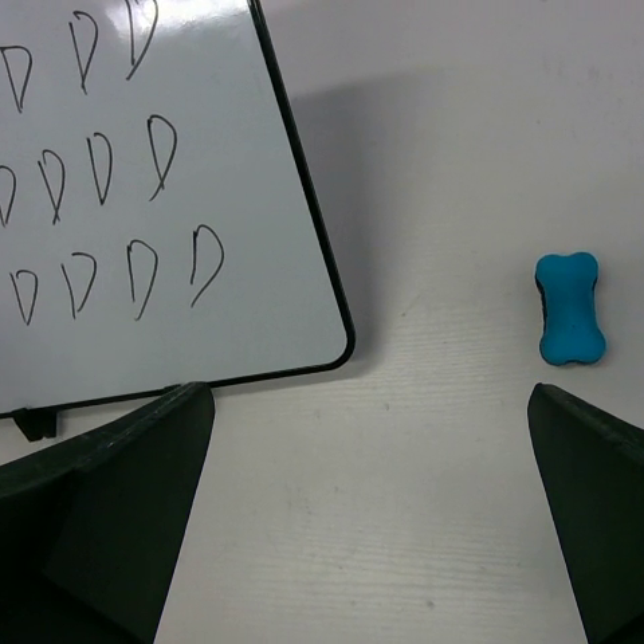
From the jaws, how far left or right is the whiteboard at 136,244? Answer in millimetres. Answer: Measured left/right from the fingertips, the whiteboard at 136,244 sits 154 mm to the left.
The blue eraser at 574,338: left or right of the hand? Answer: In the photo, the blue eraser at 574,338 is found to the right of the gripper.
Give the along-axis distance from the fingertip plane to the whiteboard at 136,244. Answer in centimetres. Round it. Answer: Measured along the approach axis, the fingertips are short of the whiteboard at 136,244 by 18 cm.
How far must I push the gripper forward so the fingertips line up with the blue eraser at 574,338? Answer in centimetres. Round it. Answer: For the fingertips to be even with the blue eraser at 574,338, the arm must advance 12 cm.
